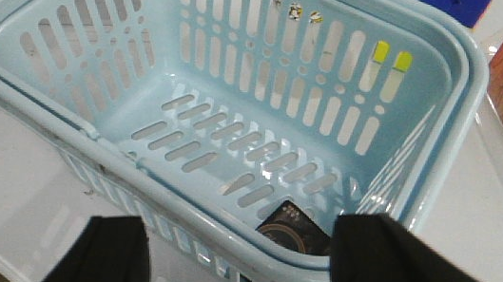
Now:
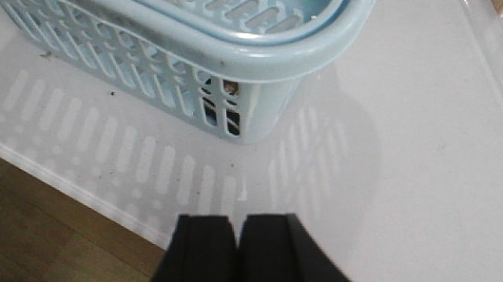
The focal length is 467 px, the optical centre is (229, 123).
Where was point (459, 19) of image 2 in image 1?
[498, 194]
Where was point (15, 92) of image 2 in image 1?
[54, 228]
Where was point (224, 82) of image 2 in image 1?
hidden
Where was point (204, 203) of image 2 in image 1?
out of view
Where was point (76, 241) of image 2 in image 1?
out of view
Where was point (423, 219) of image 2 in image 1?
out of view
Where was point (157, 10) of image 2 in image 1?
[214, 217]
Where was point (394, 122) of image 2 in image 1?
out of view
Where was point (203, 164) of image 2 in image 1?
out of view
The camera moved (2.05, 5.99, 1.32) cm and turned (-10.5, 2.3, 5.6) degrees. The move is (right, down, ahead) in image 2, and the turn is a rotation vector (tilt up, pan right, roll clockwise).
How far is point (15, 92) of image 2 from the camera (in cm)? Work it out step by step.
In image 1: (54, 228)
Lens distortion: small
Without the rotation = (54, 228) rotated by (10.5, -2.3, -5.6) degrees = (44, 159)
Shift in y = 159 - 92 = 67 px
Pixels from centre = 159 - 123 = 36 px
Depth = (focal length × move down - pixels from centre × move ahead) / shift = (467 × 5.99 - 36 × 1.32) / 67 = (2797.33 - 47.52) / 67 = 2749.81 / 67 = 41.0 cm
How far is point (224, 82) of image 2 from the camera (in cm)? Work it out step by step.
In image 1: hidden, so can't triangulate
Depth by eye ≈ 29.3 cm
